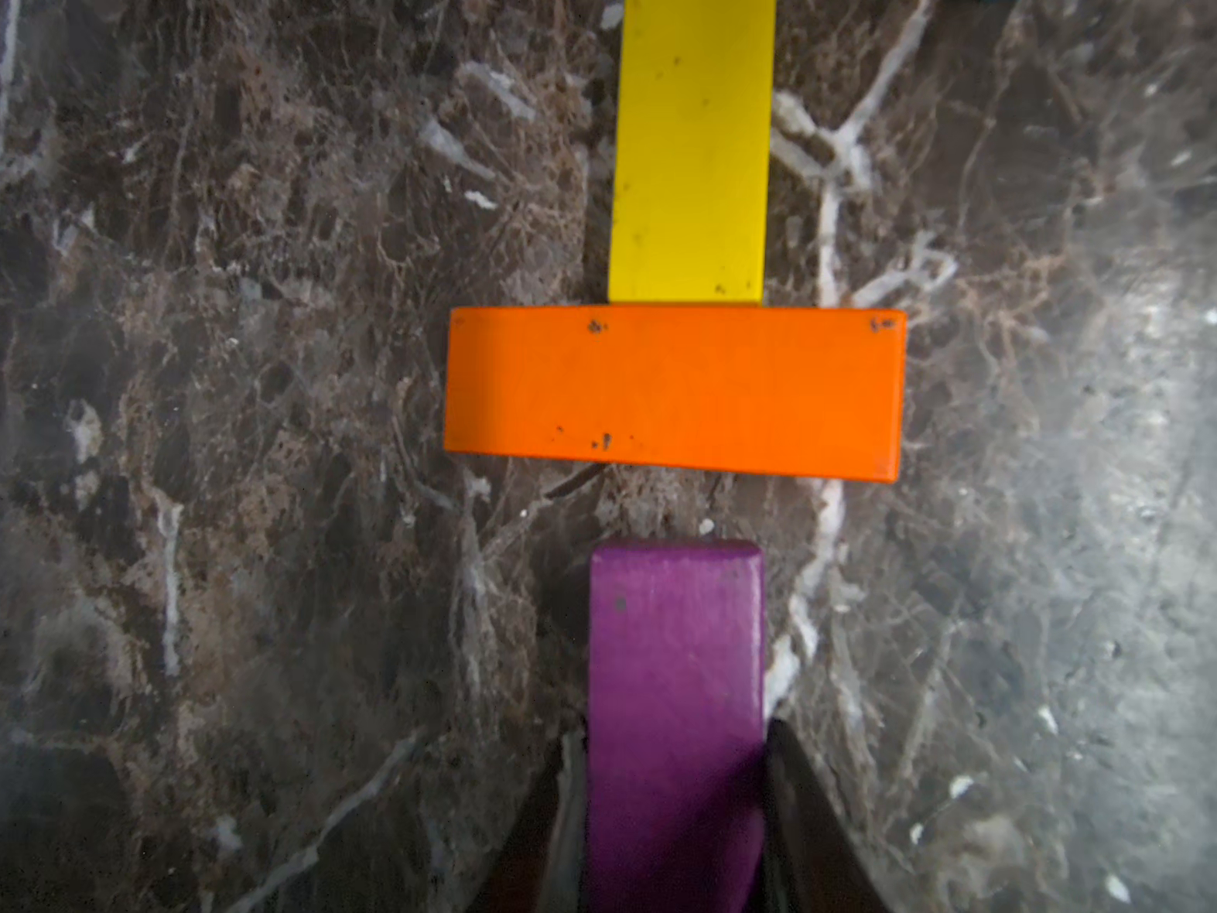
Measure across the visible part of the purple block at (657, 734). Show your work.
Real span ≈ 2.9 cm
Opposite edges: (587, 734), (763, 735)
Span in pixels = √((763 − 587)² + (735 − 734)²) = 176 px
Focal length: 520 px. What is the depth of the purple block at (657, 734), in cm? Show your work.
Distance from the camera = focal length × real span / span in pixels = 520 × 2.9 / 176 = 8.6 cm
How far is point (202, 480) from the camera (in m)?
0.14
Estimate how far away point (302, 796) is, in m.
0.13
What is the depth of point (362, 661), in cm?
12.6
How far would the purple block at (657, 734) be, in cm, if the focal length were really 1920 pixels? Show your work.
Distance from the camera = focal length × real span / span in pixels = 1920 × 2.9 / 176 = 31.6 cm
